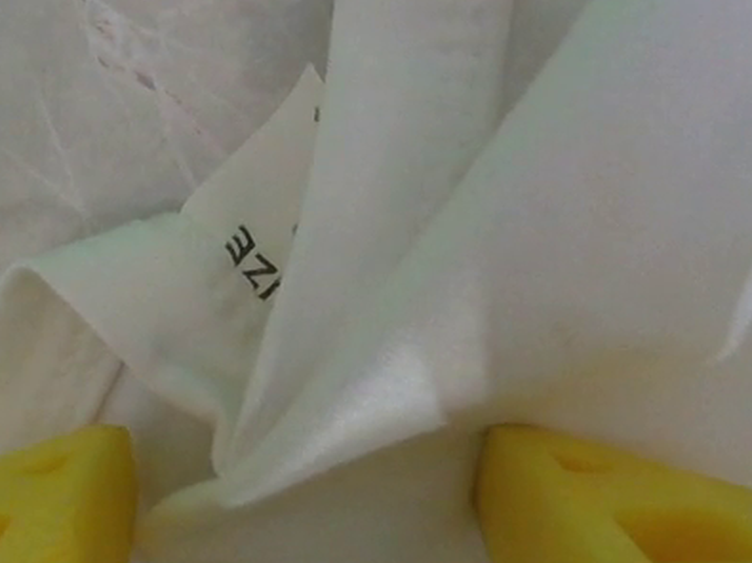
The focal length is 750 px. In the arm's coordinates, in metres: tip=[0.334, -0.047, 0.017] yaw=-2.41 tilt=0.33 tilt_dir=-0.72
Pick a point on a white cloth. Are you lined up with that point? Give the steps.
White cloth: pixel (612, 204)
Where the gripper would land: (309, 465)
Error right in the picture ≈ 0.033 m
Error up in the picture ≈ 0.034 m
Picture right, in the arm's axes = (cos(yaw), sin(yaw)) = (cos(-2.41), sin(-2.41)) = (-0.744, -0.668)
Picture up, in the arm's axes = (-sin(yaw), cos(yaw)) = (0.668, -0.744)
Move = error right × picture right + error up × picture up = 0.033 × (-0.744, -0.668) + 0.034 × (0.668, -0.744) = (-0.002, -0.047) m
New position = tip + move = (0.334, -0.047) + (-0.002, -0.047) = (0.332, -0.094) m
Length of the move = √((-0.002)² + (-0.047)²) = 0.047 m
Lined up (within 0.02 m)? 0.047 ≥ 0.02, so no
